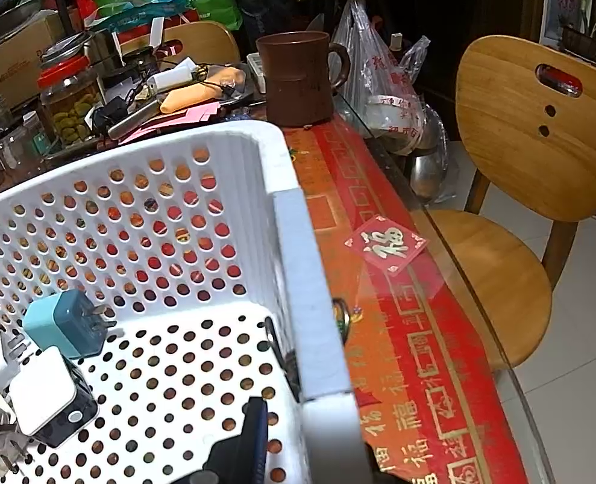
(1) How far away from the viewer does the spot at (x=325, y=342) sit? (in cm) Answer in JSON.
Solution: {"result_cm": 7.6}
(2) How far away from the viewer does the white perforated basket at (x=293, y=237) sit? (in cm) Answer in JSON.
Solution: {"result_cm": 10.2}
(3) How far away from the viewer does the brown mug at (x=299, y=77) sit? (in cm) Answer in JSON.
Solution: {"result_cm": 42.7}
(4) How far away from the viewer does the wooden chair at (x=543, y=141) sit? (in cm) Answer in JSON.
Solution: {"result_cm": 64.6}
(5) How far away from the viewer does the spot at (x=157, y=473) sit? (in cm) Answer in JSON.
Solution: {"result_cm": 15.7}
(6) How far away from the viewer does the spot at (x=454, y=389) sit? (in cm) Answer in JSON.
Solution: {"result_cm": 19.5}
